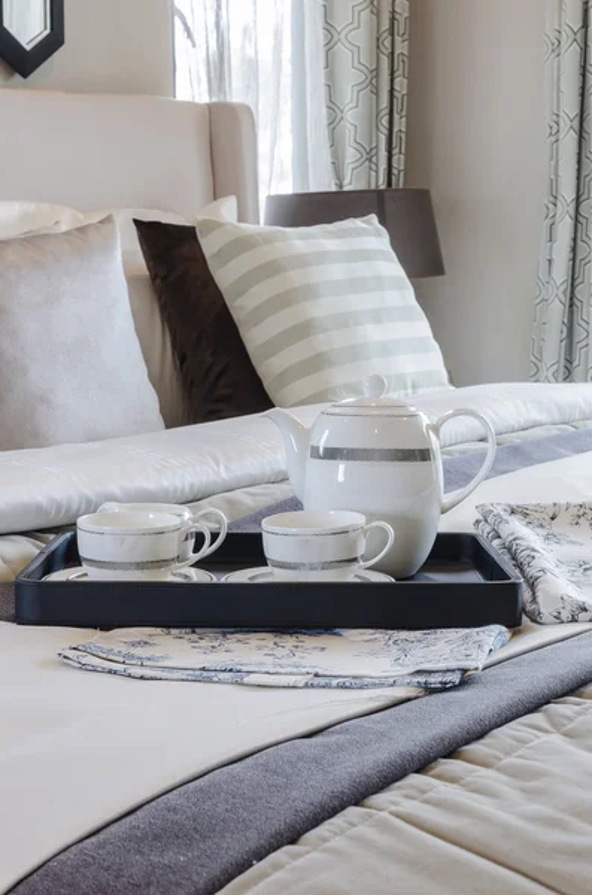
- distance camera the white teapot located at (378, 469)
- 70.8 in
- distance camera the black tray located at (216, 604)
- 66.0 in
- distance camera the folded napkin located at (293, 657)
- 63.0 in
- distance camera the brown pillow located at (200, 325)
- 112.7 in
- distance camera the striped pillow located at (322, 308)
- 113.1 in
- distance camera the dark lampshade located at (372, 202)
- 150.6 in
